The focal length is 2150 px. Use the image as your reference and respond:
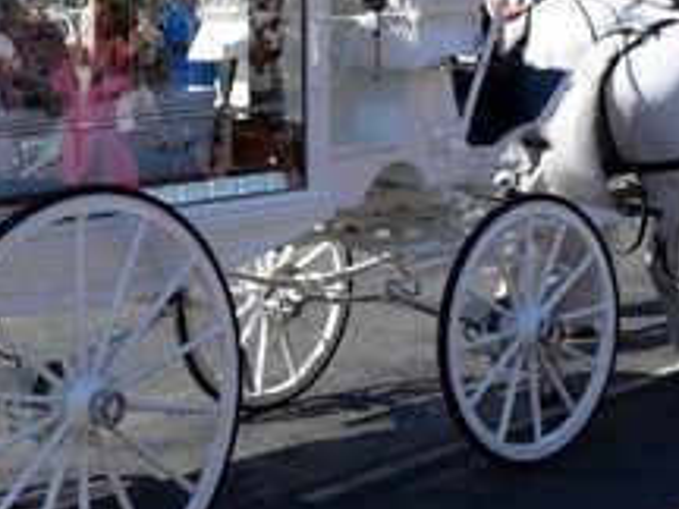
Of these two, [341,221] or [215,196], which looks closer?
[215,196]

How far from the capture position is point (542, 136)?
9.27 meters

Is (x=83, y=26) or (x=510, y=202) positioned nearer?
(x=83, y=26)

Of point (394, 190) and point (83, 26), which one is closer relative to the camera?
point (83, 26)

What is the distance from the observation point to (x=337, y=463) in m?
8.50

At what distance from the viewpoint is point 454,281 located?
25.6 ft

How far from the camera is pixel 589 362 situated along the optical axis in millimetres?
8487

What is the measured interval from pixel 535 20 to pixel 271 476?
2.79 metres

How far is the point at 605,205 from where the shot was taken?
363 inches

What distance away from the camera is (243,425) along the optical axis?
29.9 feet

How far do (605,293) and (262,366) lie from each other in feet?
5.53

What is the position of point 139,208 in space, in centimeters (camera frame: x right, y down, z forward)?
(-62, -14, 664)

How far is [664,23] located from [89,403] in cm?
414

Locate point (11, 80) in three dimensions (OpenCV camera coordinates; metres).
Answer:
(-1.04, -0.55, 6.73)

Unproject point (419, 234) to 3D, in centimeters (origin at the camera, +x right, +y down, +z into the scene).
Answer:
(32, -8, 865)

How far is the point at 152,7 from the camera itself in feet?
23.2

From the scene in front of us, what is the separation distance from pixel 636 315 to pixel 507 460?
3.52 m

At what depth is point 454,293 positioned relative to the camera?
7772 millimetres

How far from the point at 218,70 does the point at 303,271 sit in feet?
8.80

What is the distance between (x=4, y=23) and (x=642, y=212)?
3832 mm

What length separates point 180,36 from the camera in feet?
23.7
